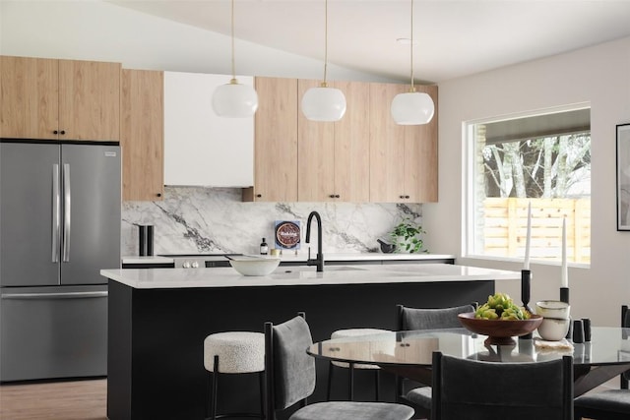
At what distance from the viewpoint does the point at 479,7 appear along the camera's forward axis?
18.2 feet

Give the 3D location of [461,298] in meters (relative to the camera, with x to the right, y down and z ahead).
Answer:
(0.89, 0.54, 5.11)

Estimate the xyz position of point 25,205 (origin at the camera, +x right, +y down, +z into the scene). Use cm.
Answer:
(-209, -4, 607)

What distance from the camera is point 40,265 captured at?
6086 millimetres

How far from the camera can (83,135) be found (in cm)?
634

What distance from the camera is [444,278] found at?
4.82 meters

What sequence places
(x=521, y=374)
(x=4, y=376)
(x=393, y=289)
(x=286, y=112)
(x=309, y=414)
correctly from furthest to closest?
(x=286, y=112) > (x=4, y=376) > (x=393, y=289) > (x=309, y=414) > (x=521, y=374)

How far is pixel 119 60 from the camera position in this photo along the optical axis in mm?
6992

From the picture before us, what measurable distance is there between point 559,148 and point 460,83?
51.4 inches

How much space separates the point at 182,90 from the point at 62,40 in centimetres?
106

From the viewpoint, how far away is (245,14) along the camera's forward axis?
21.5 feet

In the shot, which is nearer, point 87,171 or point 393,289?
point 393,289

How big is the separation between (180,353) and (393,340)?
5.40 feet

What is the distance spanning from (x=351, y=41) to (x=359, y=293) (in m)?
2.65

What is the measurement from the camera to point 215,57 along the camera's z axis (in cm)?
729

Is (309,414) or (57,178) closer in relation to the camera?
(309,414)

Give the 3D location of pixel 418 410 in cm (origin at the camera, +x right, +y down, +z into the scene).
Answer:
(60, 116, 488)

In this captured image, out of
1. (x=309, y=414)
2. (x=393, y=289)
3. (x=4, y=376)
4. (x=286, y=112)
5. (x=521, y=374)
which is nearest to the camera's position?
(x=521, y=374)

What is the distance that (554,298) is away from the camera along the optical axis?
6.33m

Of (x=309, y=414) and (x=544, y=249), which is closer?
(x=309, y=414)

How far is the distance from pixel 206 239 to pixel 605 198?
332 centimetres

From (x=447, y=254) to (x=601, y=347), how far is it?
4.50 meters

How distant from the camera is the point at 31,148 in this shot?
240 inches
